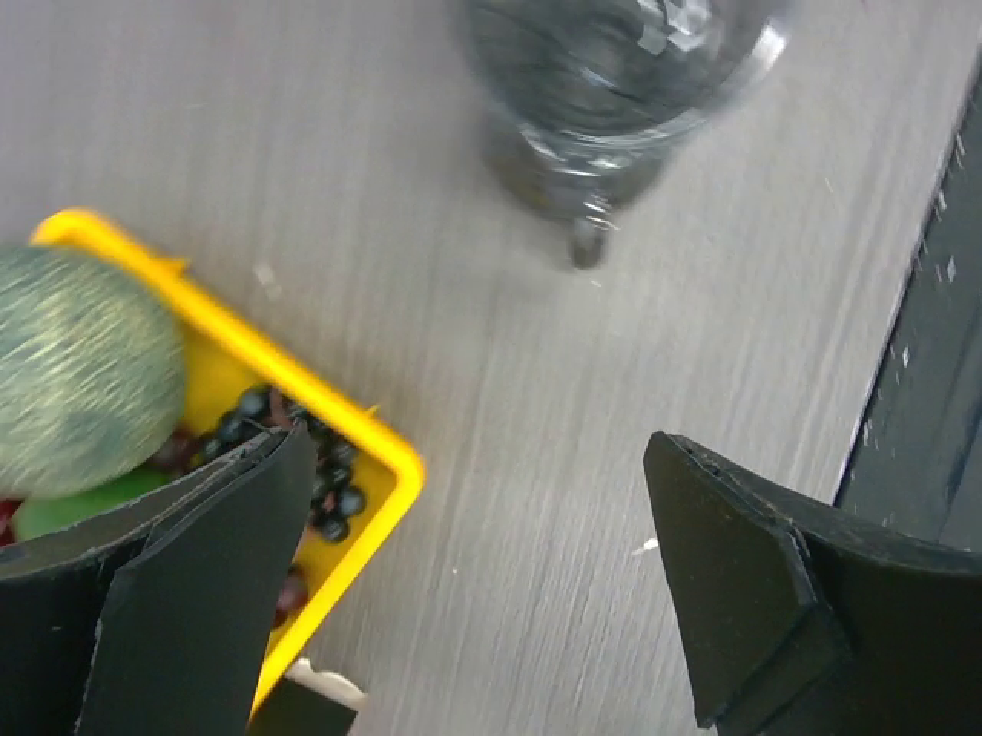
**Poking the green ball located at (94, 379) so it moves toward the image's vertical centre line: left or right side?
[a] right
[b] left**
b

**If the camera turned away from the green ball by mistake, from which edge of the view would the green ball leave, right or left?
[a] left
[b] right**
a

